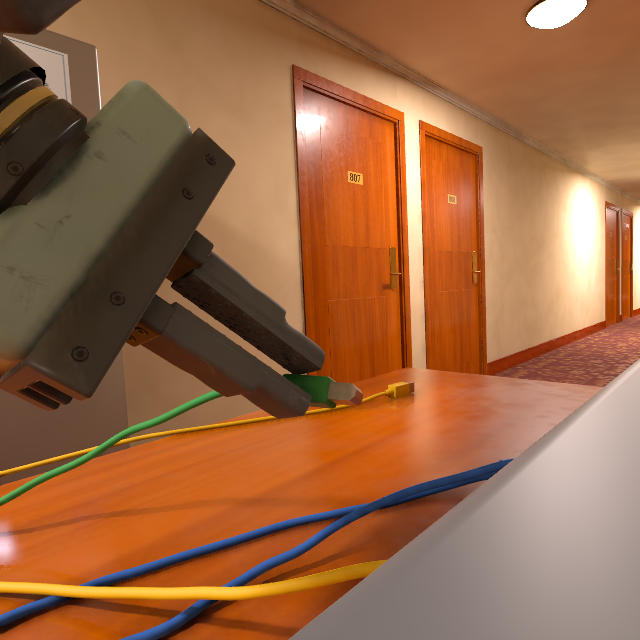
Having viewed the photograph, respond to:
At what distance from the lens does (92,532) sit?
266 mm

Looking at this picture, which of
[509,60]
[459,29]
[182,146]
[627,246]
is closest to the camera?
[182,146]

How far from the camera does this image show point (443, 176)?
12.358 ft

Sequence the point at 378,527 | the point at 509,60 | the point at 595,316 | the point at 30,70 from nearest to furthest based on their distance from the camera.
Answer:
the point at 30,70 < the point at 378,527 < the point at 509,60 < the point at 595,316

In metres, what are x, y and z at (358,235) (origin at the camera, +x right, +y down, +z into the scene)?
(0.249, -0.547, 2.973)

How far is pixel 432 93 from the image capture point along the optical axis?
3575 mm

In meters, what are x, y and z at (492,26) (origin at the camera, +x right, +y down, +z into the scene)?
(1.040, -1.769, 2.766)

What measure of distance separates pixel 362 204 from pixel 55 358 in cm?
299.1

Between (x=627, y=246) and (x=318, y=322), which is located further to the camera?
(x=627, y=246)

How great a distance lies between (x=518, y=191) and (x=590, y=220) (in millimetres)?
2963

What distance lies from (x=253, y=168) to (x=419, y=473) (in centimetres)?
221.1

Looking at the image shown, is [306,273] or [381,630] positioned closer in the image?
[381,630]

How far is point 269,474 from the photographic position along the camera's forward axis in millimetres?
337

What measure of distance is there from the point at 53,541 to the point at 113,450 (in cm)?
111.0

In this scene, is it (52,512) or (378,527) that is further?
(52,512)

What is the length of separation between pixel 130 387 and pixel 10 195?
190.4cm

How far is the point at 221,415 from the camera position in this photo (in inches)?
86.61

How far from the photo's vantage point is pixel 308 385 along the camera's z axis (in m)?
0.22

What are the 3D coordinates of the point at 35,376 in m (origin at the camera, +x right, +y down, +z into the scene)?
(-0.080, 0.016, 0.130)

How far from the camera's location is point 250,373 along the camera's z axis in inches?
7.32

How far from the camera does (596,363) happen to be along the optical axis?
4801 millimetres

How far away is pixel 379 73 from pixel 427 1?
61.7cm

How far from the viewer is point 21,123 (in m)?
0.13
